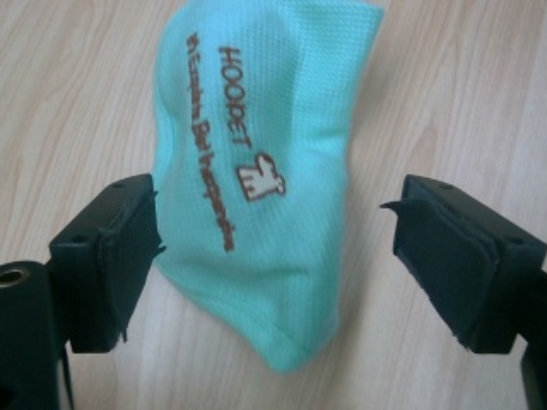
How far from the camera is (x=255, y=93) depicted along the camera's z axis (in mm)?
157

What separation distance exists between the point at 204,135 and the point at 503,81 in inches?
6.08

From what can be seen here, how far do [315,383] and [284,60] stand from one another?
14.8 cm

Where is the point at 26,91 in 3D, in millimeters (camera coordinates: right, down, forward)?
(-167, -77, 238)

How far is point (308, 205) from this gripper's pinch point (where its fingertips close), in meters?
0.046

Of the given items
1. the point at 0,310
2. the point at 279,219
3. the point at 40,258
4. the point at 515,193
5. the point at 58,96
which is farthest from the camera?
the point at 58,96

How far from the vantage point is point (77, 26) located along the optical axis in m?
0.244

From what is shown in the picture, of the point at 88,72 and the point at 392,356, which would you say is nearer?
the point at 392,356

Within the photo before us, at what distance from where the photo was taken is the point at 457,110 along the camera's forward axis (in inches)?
7.65

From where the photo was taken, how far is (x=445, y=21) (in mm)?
206

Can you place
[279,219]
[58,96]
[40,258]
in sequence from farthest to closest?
1. [58,96]
2. [40,258]
3. [279,219]

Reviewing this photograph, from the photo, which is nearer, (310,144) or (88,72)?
(310,144)

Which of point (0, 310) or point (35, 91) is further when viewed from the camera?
point (35, 91)

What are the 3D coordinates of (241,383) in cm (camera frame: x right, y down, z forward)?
(-1.6, 8.6, 17.8)

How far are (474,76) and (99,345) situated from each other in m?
0.209

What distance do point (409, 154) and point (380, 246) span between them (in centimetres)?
5.0

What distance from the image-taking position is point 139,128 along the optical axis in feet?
0.716

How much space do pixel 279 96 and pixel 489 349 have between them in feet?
0.409

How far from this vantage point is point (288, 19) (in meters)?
0.164

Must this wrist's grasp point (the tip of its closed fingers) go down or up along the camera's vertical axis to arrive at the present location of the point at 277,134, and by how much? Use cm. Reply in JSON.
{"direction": "up", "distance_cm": 3.4}

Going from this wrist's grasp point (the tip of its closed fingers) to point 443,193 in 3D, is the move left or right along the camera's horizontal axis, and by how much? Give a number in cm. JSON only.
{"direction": "right", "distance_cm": 3.7}

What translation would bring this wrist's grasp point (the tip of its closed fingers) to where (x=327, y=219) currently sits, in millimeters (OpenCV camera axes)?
(19, 4, 43)

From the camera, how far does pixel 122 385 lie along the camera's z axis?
18.6 cm

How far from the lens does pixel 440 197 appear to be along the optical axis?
0.292 ft

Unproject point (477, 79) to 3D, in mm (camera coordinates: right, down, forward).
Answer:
(104, -65, 196)

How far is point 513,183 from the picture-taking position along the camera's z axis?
0.597 ft

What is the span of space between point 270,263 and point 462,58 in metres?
0.150
